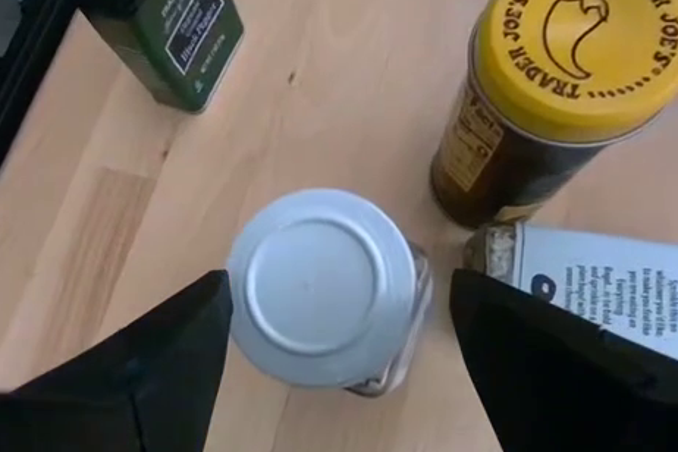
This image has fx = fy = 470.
Prompt: From the camera, which is not to the left of the other, the round white-capped spice bottle located at (327, 269) or the yellow-lidded jar?
Response: the yellow-lidded jar

Prompt: One person says the yellow-lidded jar is left of the round white-capped spice bottle located at (327, 269) in the camera view; another says right. Which word did the mistaken person use: right or left?
Response: left

Prompt: With pixel rows counted downward from the top edge, which has the larger row number, the yellow-lidded jar or the round white-capped spice bottle located at (327, 269)?
Response: the round white-capped spice bottle

